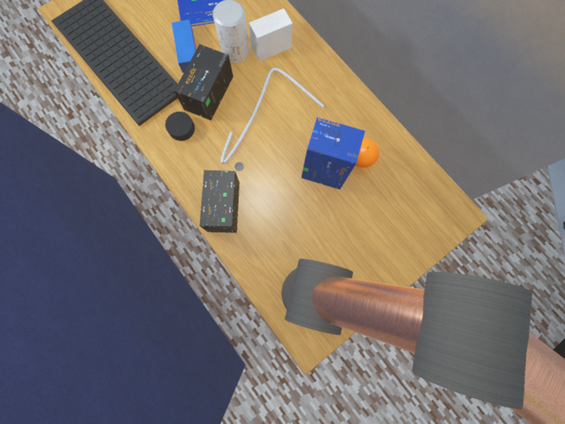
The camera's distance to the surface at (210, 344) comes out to 47.8 inches.
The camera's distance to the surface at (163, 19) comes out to 32.5 inches.
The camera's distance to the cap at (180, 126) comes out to 29.0 inches.
